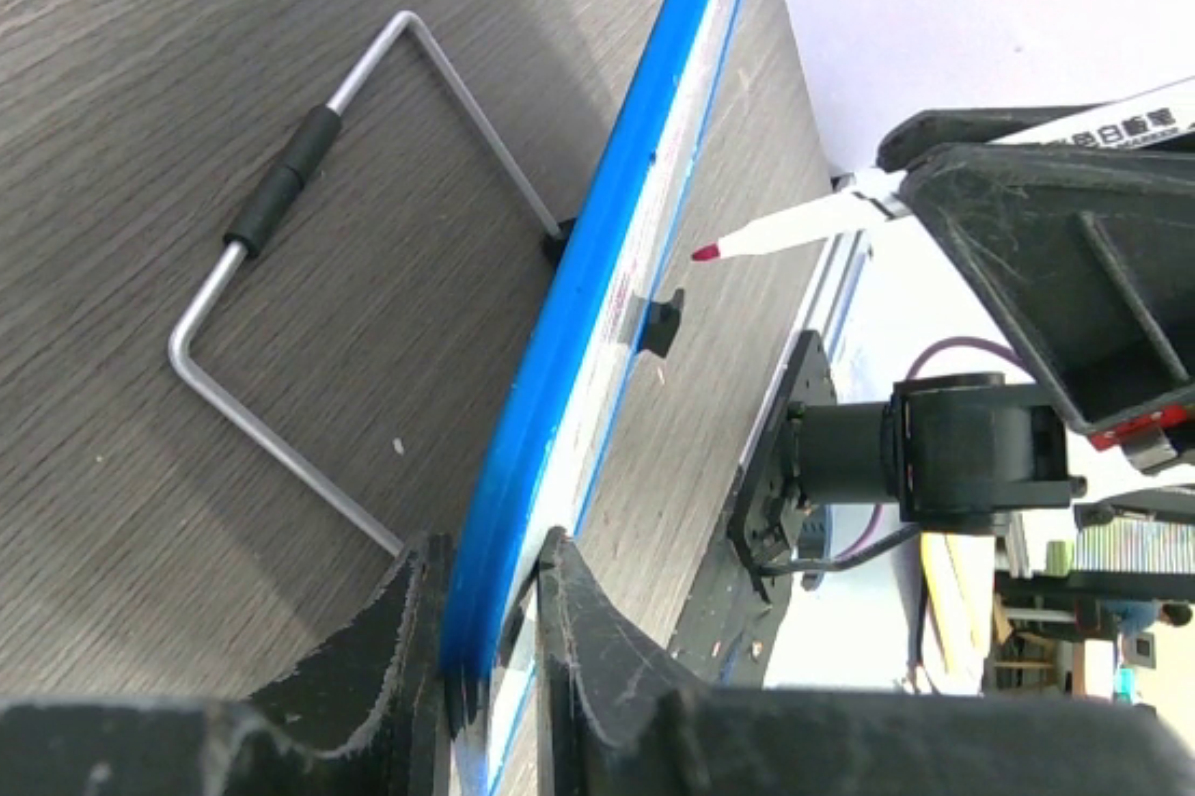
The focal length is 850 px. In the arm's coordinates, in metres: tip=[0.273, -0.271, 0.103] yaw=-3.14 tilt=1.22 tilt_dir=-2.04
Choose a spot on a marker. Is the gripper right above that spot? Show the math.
Marker: pixel (1159, 115)
Spot straight below the gripper: (196, 551)
Error right in the image ≈ 0.088 m
Error up in the image ≈ 0.086 m
Image right, in the arm's axes = (cos(yaw), sin(yaw)) = (cos(-3.14), sin(-3.14)) = (-1.000, -0.002)
Image up, in the arm's axes = (-sin(yaw), cos(yaw)) = (0.002, -1.000)
Move = error right · image right + error up · image up = 0.088 · (-1.000, -0.002) + 0.086 · (0.002, -1.000) = (-0.088, -0.086) m
New position = tip + move = (0.273, -0.271) + (-0.088, -0.086) = (0.185, -0.357) m
Distance to move = √((-0.088)² + (-0.086)²) = 0.123 m
Lined up (within 0.02 m)? 0.123 ≥ 0.02, so no
